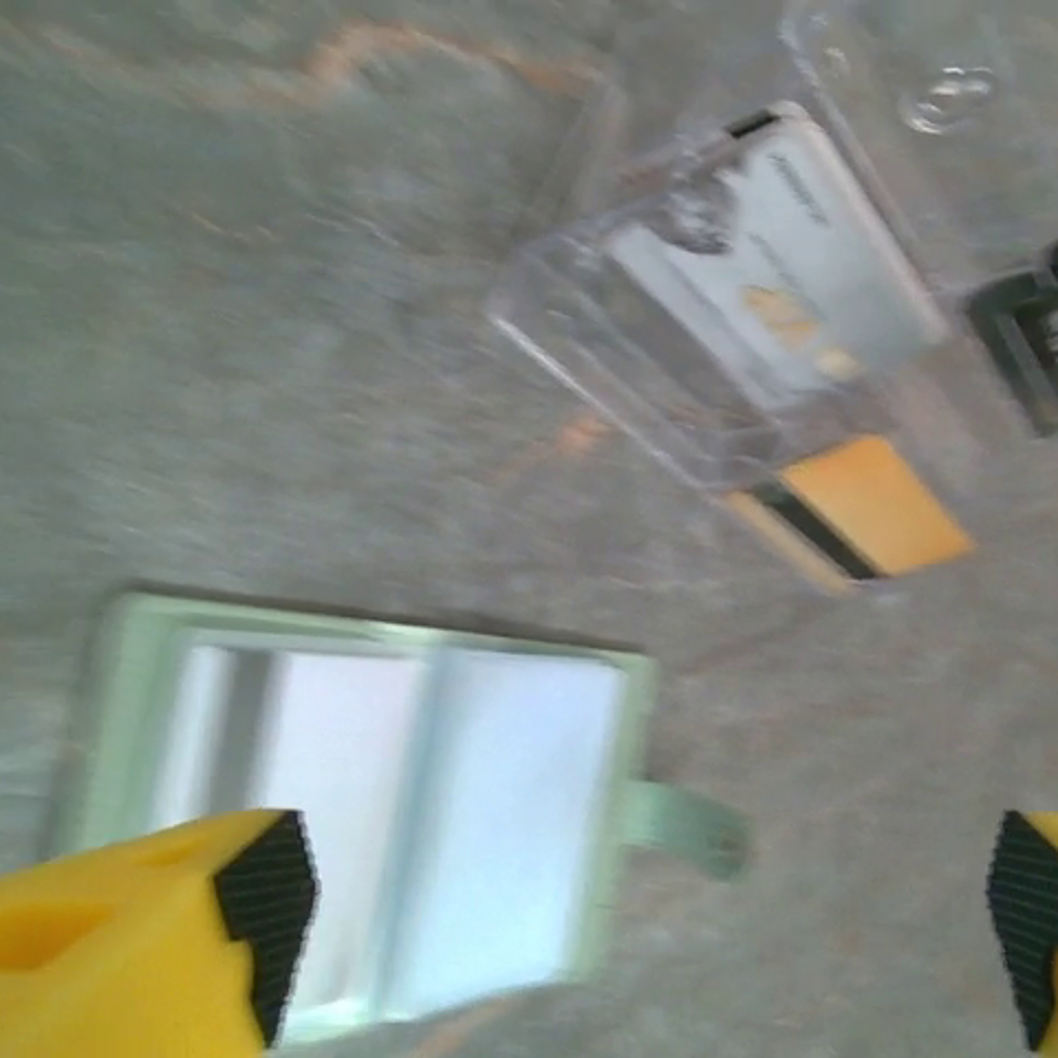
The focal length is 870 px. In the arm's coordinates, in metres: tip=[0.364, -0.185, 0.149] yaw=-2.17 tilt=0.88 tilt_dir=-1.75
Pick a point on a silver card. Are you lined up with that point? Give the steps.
Silver card: at (796, 278)
Where the gripper would land if lowered straight down: (196, 649)
Gap right in the image ≈ 0.142 m
Gap up in the image ≈ 0.083 m
Image right, in the arm's axes = (cos(yaw), sin(yaw)) = (cos(-2.17), sin(-2.17)) = (-0.564, -0.826)
Image up, in the arm's axes = (-sin(yaw), cos(yaw)) = (0.826, -0.564)
Move = gap right × image right + gap up × image up = 0.142 × (-0.564, -0.826) + 0.083 × (0.826, -0.564) = (-0.012, -0.164) m
New position = tip + move = (0.364, -0.185) + (-0.012, -0.164) = (0.352, -0.349) m
Distance to move = √((-0.012)² + (-0.164)²) = 0.164 m
Lined up (within 0.02 m)? 0.164 ≥ 0.02, so no
